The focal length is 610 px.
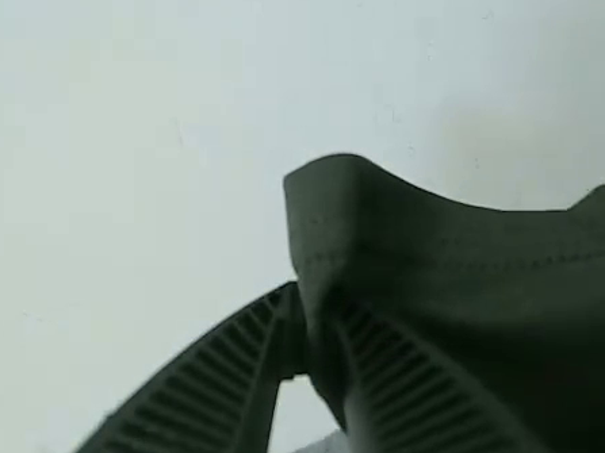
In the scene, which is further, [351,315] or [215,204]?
[215,204]

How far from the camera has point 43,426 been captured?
0.339 metres

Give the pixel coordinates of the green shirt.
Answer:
(567,284)

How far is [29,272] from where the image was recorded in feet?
1.132

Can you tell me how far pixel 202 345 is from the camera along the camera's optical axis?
0.364ft

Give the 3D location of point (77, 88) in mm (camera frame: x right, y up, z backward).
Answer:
(-124, 77, -346)

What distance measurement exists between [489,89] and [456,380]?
0.787 feet

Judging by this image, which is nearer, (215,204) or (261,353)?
(261,353)

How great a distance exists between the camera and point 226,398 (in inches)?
3.88

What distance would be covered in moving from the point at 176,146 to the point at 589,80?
0.706 feet

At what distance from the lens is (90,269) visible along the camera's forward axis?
0.337 m

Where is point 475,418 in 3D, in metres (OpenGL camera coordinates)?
(0.025, -0.027, -0.089)

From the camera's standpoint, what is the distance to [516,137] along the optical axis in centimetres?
29.9

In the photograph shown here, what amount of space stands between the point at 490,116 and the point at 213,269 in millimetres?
162

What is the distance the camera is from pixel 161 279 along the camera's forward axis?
328 mm

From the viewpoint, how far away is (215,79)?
0.332 m
